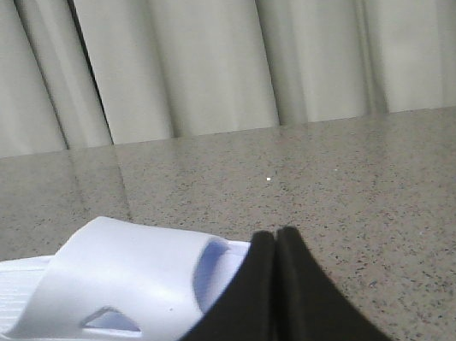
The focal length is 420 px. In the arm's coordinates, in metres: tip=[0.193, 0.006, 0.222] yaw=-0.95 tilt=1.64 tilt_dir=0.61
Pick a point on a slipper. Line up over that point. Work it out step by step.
Slipper: pixel (126, 288)
Spot straight below the gripper: below the image
Gap right in the image ≈ -0.089 m
Gap up in the image ≈ 0.088 m
Image right, in the arm's axes = (cos(yaw), sin(yaw)) = (cos(-0.95), sin(-0.95)) = (0.582, -0.813)
Image up, in the arm's axes = (-sin(yaw), cos(yaw)) = (0.813, 0.582)
Move = gap right × image right + gap up × image up = -0.089 × (0.582, -0.813) + 0.088 × (0.813, 0.582) = (0.020, 0.124) m
Goal = tip + move = (0.193, 0.006) + (0.020, 0.124) = (0.213, 0.130) m
Length of the move = √(0.020² + 0.124²) = 0.126 m
Lined up before moving (within 0.02 m)? 0.126 ≥ 0.02, so no
